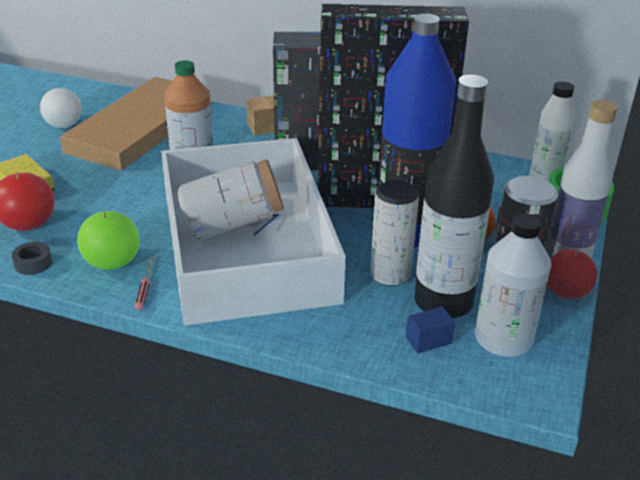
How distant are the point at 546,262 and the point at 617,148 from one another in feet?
2.062

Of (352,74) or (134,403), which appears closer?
(352,74)

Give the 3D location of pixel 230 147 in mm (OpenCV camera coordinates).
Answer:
(-132, -136, 1198)

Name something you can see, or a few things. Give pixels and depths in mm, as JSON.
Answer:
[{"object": "can", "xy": [394, 232], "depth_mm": 1003}]

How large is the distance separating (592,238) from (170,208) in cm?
55.2

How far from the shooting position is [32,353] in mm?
1854

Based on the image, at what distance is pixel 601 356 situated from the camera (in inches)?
73.77

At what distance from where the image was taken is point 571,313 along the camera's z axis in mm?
1020

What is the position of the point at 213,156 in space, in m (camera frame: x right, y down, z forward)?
(-0.157, -0.123, 1.201)

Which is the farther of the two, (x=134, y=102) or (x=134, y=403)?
(x=134, y=403)

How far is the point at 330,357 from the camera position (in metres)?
0.950

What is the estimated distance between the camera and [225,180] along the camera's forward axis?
1.077 meters

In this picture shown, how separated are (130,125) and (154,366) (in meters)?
0.683

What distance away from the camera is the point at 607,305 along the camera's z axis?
79.57 inches

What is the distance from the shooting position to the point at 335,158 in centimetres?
115.6

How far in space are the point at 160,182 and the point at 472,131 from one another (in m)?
0.556

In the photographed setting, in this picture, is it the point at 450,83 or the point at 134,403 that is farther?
the point at 134,403

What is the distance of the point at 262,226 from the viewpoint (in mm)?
1126
